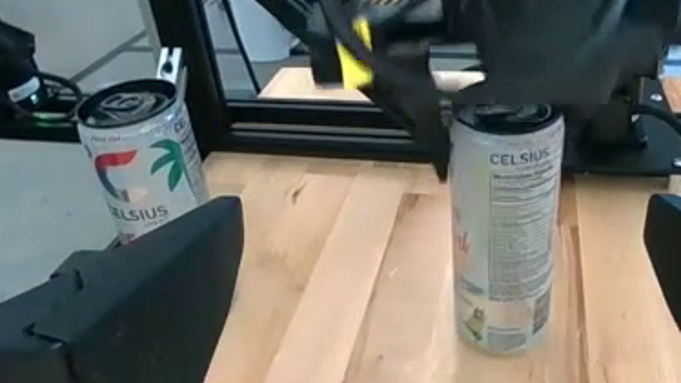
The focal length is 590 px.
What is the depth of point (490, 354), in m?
0.35
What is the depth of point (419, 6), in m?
0.26
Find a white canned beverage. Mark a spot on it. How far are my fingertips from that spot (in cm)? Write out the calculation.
Where the fingertips would meet: at (451, 215), depth ≈ 10.9 cm
White canned beverage: at (507, 137), depth ≈ 26.2 cm
Forward = object depth − fingertip depth = 26.2 − 10.9 = 15.3 cm
Right of the fingertips ≈ 3.9 cm
Down from the fingertips ≈ -0.8 cm
Distance = √(forward² + right² + down²) = √(15.3² + 3.9² + (-0.8)²) = 15.8 cm
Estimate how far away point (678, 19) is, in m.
0.25
